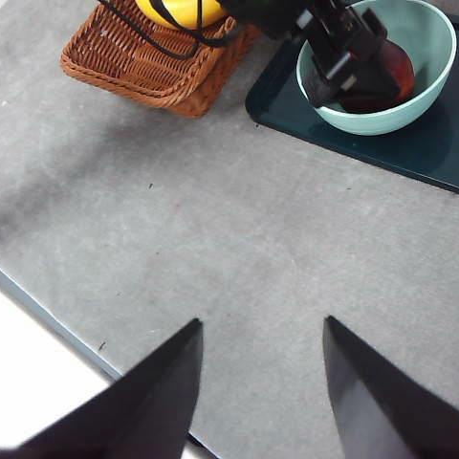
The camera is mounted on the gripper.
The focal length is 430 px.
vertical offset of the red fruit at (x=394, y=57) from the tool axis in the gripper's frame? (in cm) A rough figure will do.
7 centimetres up.
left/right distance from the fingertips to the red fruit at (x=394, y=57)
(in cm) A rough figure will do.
10 centimetres right.
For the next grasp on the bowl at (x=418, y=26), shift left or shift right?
Right.
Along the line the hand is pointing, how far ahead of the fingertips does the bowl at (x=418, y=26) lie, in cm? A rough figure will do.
Around 28 centimetres.
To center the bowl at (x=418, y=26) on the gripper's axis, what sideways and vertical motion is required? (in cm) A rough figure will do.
13 centimetres right, 10 centimetres up.
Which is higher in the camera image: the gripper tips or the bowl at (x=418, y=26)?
The bowl at (x=418, y=26).
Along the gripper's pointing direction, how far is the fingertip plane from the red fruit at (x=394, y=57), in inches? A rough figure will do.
Around 10 inches.
